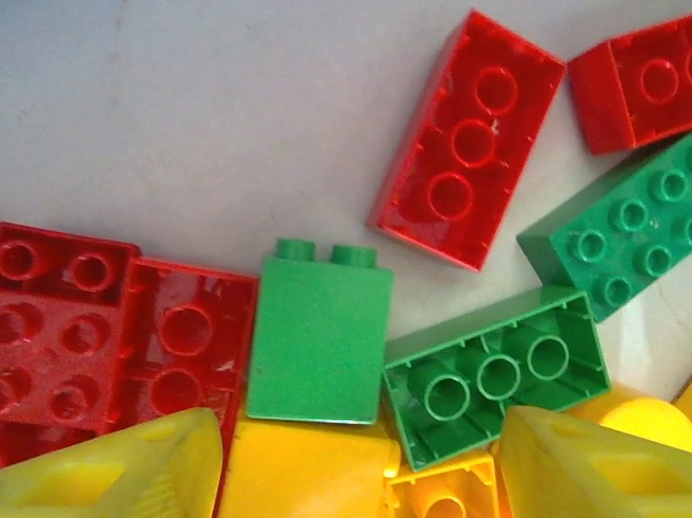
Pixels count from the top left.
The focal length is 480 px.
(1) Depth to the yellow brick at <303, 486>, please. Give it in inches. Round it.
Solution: Looks like 5 in.
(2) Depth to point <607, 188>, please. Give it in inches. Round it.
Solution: Looks like 6 in.
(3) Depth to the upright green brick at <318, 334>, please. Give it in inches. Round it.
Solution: Looks like 5 in.
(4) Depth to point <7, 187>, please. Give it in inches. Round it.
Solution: Looks like 5 in.
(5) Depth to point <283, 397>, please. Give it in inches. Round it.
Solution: Looks like 5 in.
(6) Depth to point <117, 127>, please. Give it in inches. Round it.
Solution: Looks like 5 in.
